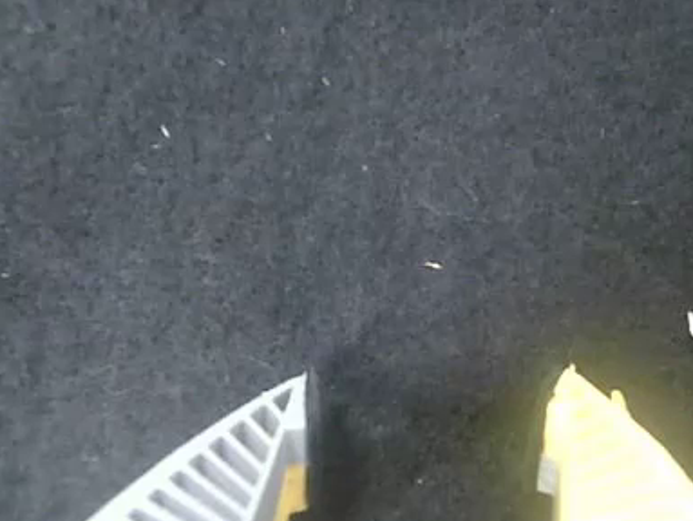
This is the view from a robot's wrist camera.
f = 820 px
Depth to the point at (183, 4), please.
129 mm
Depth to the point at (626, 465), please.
100 mm
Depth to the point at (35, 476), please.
125 mm
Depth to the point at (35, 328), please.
126 mm
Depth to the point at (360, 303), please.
127 mm
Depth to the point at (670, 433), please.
127 mm
